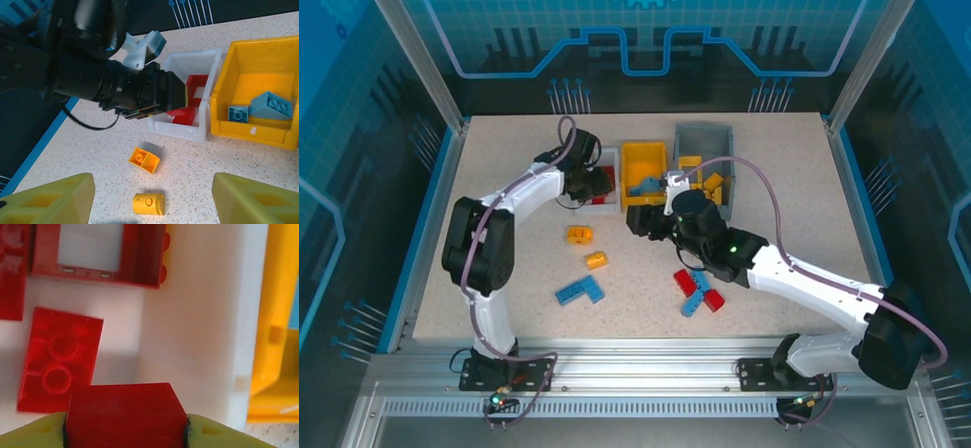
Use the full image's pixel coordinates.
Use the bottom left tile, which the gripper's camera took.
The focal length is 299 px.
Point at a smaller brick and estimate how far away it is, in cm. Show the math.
Location: (60, 361)
Edges: (25, 358), (93, 371)
Size in pixels = √((93 − 25)² + (371 − 358)²) = 69 px
Real size ≈ 3.2 cm
Distance = focal length × real size / size in pixels = 299 × 3.2 / 69 = 13.9 cm
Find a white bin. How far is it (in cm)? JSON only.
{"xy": [214, 292], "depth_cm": 11.6}
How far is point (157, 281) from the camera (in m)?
0.144
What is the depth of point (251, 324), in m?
0.105
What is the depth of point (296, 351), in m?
0.215
